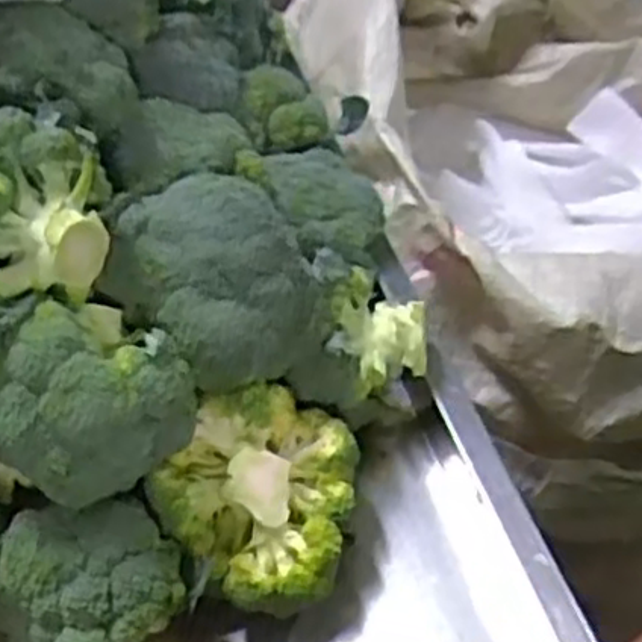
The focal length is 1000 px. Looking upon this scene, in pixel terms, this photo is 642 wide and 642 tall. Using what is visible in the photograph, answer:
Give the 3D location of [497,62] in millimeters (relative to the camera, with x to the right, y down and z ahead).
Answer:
(237, -347, 1405)

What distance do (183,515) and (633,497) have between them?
59.7 cm

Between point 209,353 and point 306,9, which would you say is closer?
point 209,353

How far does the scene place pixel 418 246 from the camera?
0.892m

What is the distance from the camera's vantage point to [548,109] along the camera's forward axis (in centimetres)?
141.0

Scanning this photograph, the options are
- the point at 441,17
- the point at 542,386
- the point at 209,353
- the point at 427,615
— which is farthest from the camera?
the point at 441,17

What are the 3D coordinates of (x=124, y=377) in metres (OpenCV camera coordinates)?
(-0.100, 0.029, 0.503)

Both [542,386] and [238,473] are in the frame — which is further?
[542,386]

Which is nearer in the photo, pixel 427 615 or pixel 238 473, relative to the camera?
pixel 238 473

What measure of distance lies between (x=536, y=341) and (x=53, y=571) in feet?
1.592

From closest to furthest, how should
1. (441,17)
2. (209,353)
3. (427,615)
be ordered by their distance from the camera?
1. (209,353)
2. (427,615)
3. (441,17)

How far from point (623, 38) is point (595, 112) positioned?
0.570ft

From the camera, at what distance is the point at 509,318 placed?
2.807ft

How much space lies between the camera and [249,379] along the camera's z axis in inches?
22.45

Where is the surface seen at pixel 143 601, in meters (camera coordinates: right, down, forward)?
(-0.095, 0.149, 0.516)

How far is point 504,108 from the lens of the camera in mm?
1384

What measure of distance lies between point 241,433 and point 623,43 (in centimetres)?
99.7

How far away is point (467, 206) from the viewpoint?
1.131 metres

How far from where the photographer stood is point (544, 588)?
1.827 ft

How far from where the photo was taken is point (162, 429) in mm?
521

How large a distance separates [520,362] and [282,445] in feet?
1.087

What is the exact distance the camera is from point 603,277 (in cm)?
90.5

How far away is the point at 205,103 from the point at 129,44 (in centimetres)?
7.6
